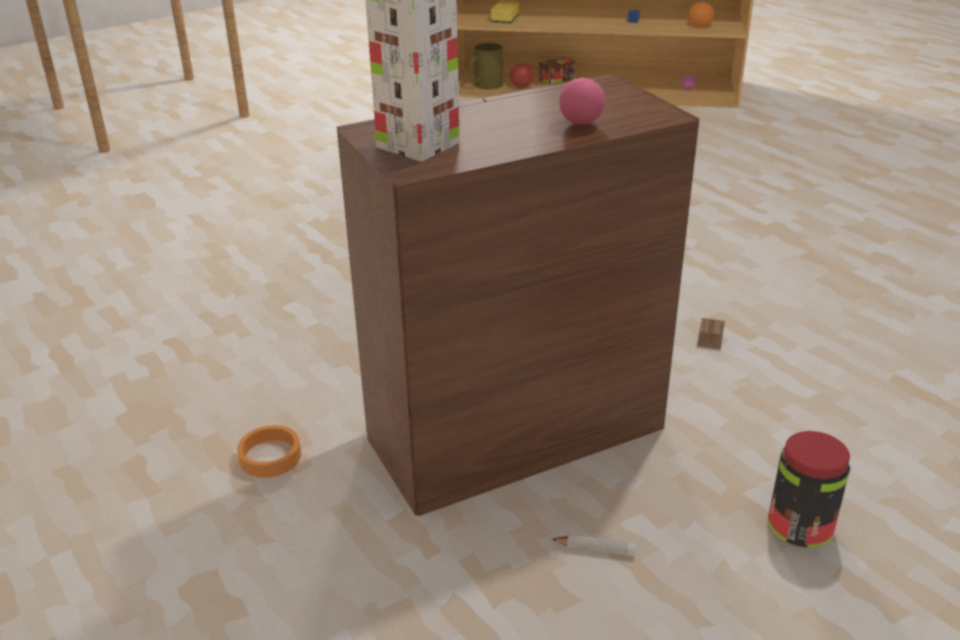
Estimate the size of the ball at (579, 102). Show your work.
Physical span ≈ 5.5 cm
Edge pixels: (565, 117), (598, 85)
Span in pixels = √((598 − 565)² + (117 − 85)²) = 46 px
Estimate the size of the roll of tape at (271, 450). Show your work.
Physical span ≈ 8.9 cm
Edge pixels: (238, 456), (299, 446)
Span in pixels = √((299 − 238)² + (456 − 446)²) = 62 px
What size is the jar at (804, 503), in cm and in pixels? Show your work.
Physical span ≈ 15.2 cm
Edge pixels: (794, 544), (822, 432)
Span in pixels = √((822 − 794)² + (544 − 432)²) = 115 px
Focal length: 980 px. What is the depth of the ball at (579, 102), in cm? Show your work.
Depth = focal length × physical span / span in pixels = 980 × 5.5 / 46 = 117.2 cm
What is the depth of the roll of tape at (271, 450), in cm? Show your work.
Depth = focal length × physical span / span in pixels = 980 × 8.9 / 62 = 140.7 cm
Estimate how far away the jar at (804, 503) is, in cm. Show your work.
Depth = focal length × physical span / span in pixels = 980 × 15.2 / 115 = 129.5 cm
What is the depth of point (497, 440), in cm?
134.7
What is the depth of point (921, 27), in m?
3.227
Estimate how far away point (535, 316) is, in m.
1.266
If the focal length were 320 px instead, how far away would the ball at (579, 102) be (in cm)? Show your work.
Depth = focal length × physical span / span in pixels = 320 × 5.5 / 46 = 38.3 cm
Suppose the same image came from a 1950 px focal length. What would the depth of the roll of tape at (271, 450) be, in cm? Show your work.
Depth = focal length × physical span / span in pixels = 1950 × 8.9 / 62 = 279.9 cm
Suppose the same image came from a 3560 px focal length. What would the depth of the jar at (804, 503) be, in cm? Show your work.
Depth = focal length × physical span / span in pixels = 3560 × 15.2 / 115 = 470.5 cm
